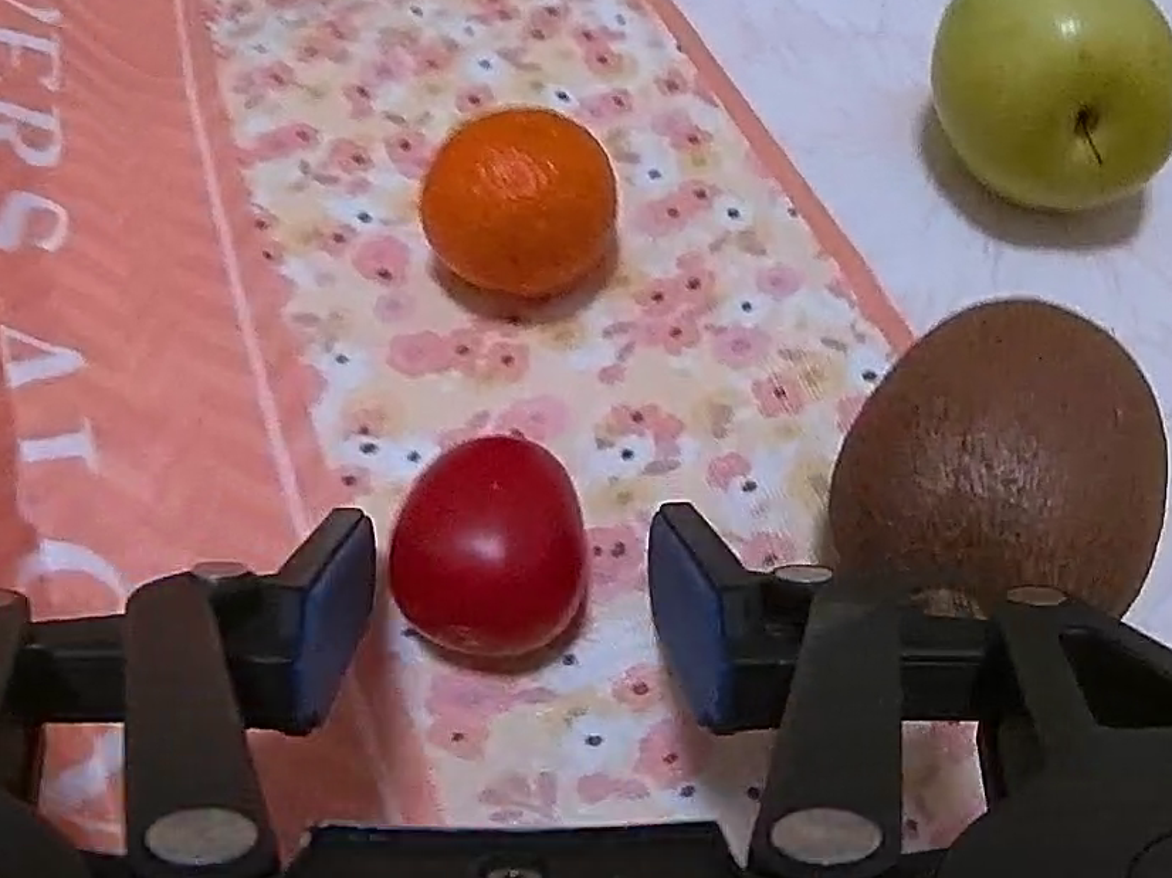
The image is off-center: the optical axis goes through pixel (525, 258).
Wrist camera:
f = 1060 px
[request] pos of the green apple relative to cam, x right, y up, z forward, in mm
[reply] 101, 40, 176
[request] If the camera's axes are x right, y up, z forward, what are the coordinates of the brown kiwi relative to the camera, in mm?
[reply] 67, -23, 135
